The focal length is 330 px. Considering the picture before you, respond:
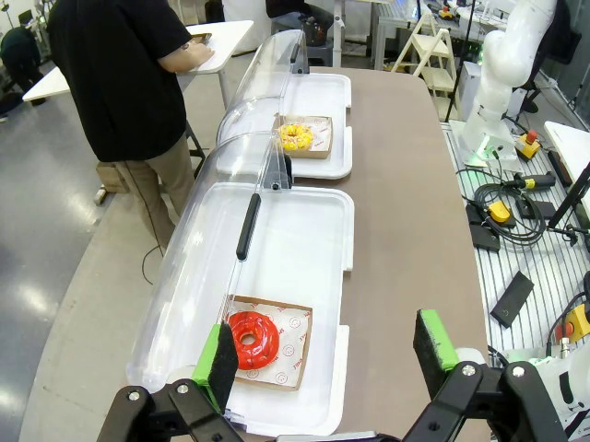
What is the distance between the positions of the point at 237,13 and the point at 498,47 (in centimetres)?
274.3

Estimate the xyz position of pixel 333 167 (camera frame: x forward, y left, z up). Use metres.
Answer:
(0.707, -0.083, 0.126)

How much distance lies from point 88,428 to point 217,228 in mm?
1380

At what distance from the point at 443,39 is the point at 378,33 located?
448 millimetres

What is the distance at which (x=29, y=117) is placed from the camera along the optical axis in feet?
9.193

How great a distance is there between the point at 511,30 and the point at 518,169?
460 mm

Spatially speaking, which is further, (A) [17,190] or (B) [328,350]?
(A) [17,190]

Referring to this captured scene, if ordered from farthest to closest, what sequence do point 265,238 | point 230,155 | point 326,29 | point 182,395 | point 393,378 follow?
point 326,29
point 265,238
point 230,155
point 393,378
point 182,395

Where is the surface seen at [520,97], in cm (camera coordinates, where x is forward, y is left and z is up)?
(184.3, -158.7, 90.2)

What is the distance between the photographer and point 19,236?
1770 mm

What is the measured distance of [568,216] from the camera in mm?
796

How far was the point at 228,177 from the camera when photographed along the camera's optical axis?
494mm

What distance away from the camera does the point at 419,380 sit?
0.452 meters

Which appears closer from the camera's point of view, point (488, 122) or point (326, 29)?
point (488, 122)

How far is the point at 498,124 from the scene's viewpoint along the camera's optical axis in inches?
33.68

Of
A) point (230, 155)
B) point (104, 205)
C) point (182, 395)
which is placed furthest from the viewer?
point (104, 205)

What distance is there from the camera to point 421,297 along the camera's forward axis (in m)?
0.537

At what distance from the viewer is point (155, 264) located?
162.7 cm

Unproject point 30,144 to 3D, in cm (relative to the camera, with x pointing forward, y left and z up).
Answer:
(242.8, 253.3, 78.3)

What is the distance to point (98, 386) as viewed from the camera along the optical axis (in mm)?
1219

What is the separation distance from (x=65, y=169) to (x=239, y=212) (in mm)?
2432

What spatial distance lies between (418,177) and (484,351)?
0.402 m
